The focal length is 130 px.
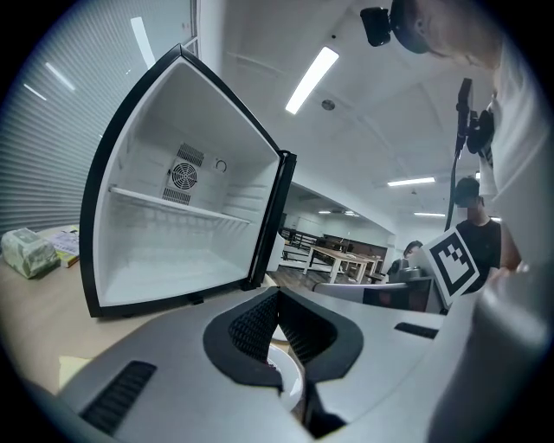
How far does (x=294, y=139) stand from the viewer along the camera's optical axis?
2.763 meters

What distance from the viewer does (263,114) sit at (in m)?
2.334

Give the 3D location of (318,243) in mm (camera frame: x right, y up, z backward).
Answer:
(1365, -591, -4163)

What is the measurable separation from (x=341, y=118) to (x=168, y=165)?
10.928 ft

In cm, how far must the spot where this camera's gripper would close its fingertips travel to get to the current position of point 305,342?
4.8

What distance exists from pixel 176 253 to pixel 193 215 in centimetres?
14.4

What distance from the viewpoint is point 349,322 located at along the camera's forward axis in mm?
55

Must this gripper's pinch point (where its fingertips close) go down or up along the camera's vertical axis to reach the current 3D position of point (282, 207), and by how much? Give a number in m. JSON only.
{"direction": "up", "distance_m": 0.113}

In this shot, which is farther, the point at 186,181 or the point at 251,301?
the point at 186,181

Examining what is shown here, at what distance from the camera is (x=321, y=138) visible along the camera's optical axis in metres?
2.714

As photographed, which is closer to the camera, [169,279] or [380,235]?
[169,279]

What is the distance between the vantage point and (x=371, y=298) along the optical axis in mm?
97

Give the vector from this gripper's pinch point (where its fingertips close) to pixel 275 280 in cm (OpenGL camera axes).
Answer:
(-3.7, -95.5, -217.5)

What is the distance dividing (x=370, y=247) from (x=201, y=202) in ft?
19.691

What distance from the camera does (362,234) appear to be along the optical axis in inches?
184.62

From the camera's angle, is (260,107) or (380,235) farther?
(380,235)

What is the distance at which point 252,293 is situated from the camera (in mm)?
95

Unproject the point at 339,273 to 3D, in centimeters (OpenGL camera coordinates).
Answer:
(199.5, -154.7, -382.7)

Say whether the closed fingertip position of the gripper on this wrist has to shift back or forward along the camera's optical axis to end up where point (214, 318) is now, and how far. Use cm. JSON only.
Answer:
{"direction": "back", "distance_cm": 4.9}

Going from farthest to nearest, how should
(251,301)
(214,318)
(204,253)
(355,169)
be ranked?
(355,169) > (204,253) > (251,301) > (214,318)

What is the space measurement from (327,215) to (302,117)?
10.786 feet

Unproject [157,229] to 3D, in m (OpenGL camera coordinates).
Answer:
(-0.356, -0.012, -0.312)

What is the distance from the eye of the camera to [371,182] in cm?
369.5

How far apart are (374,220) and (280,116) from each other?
454.7 centimetres

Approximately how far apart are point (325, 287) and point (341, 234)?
511.4 cm

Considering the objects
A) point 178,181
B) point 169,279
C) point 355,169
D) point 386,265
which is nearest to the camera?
point 169,279

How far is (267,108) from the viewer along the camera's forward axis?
2189mm
